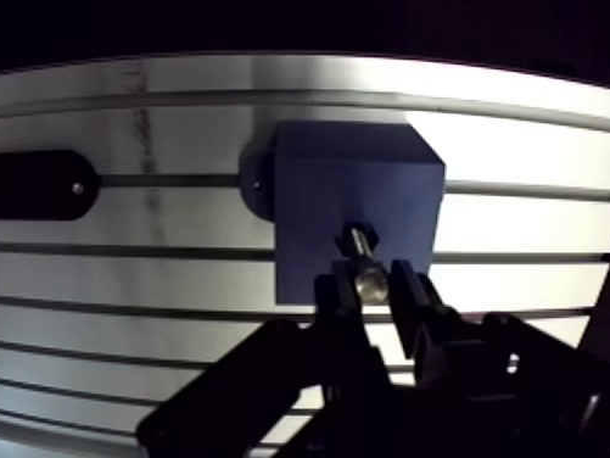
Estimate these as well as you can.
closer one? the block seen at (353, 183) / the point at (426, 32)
the block seen at (353, 183)

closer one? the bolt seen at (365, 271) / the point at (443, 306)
the point at (443, 306)

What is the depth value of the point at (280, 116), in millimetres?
approximately 254 millimetres

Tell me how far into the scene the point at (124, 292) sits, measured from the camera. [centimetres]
approximately 30.8 centimetres

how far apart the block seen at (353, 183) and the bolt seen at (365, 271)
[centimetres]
approximately 4.3 centimetres

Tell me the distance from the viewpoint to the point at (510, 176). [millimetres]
approximately 271 millimetres

